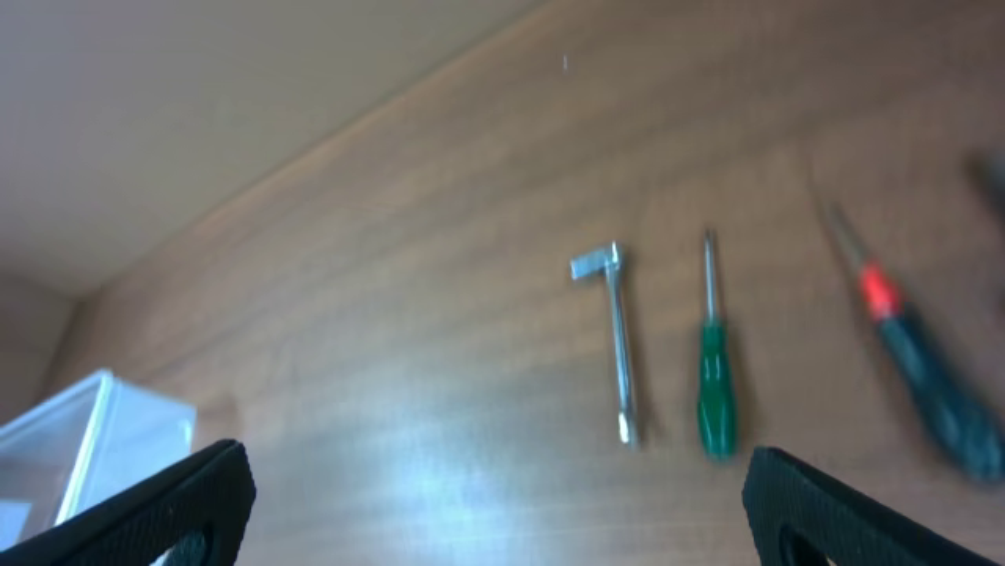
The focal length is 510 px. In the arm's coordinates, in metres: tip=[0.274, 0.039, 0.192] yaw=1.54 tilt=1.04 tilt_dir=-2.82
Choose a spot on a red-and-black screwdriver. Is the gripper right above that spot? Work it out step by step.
Red-and-black screwdriver: at (958, 418)
Spot straight below the gripper: (709, 529)
Gap right in the image ≈ 0.107 m
Gap up in the image ≈ 0.036 m
Image right, in the arm's axes = (cos(yaw), sin(yaw)) = (cos(1.54), sin(1.54)) = (0.031, 1.000)
Image up, in the arm's axes = (-sin(yaw), cos(yaw)) = (-1.000, 0.031)
Move = gap right × image right + gap up × image up = 0.107 × (0.031, 1.000) + 0.036 × (-1.000, 0.031) = (-0.033, 0.108) m
Goal = tip + move = (0.274, 0.039) + (-0.033, 0.108) = (0.241, 0.147) m
Length of the move = √((-0.033)² + 0.108²) = 0.113 m
Lined up (within 0.02 m)? 0.113 ≥ 0.02, so no
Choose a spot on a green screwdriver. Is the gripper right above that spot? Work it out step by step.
Green screwdriver: at (716, 400)
Spot straight below the gripper: (709, 529)
Gap right in the image ≈ 0.017 m
Gap up in the image ≈ 0.058 m
Image right, in the arm's axes = (cos(yaw), sin(yaw)) = (cos(1.54), sin(1.54)) = (0.031, 1.000)
Image up, in the arm's axes = (-sin(yaw), cos(yaw)) = (-1.000, 0.031)
Move = gap right × image right + gap up × image up = 0.017 × (0.031, 1.000) + 0.058 × (-1.000, 0.031) = (-0.057, 0.019) m
Goal = tip + move = (0.274, 0.039) + (-0.057, 0.019) = (0.217, 0.058) m
Length of the move = √((-0.057)² + 0.019²) = 0.060 m
Lined up (within 0.02 m)? 0.060 ≥ 0.02, so no
